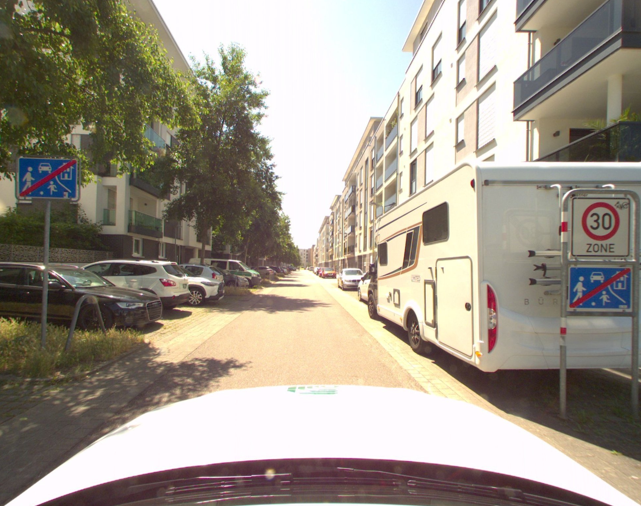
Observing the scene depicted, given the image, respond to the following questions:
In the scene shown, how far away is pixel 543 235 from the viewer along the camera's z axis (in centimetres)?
371

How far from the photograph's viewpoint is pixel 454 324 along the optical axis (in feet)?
13.7

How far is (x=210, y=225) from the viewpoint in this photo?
58.6 ft

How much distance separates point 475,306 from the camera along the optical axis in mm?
3711

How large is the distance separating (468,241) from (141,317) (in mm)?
6836

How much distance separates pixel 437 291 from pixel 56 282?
904 centimetres

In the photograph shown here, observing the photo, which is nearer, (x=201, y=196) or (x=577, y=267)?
(x=577, y=267)

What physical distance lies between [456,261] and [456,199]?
776 mm

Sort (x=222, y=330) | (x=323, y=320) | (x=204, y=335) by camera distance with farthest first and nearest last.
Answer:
(x=323, y=320)
(x=222, y=330)
(x=204, y=335)

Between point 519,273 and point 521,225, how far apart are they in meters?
0.55

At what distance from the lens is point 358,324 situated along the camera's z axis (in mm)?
8208

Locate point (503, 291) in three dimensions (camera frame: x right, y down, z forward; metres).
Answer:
(2.11, 0.45, 3.76)

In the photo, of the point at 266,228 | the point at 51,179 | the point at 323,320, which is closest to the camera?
the point at 51,179

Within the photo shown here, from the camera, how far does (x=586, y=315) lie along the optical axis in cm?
362

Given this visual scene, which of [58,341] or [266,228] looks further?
[266,228]

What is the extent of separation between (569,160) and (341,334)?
493cm

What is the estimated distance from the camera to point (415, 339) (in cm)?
569

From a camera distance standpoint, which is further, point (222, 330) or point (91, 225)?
point (91, 225)

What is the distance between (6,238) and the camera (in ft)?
39.3

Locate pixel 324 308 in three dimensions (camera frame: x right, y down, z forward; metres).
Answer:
(0.10, 2.00, 11.59)

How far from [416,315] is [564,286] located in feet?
7.84

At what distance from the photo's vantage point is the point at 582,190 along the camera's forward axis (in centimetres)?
381

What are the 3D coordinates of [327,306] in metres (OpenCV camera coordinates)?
(0.24, 2.03, 12.23)
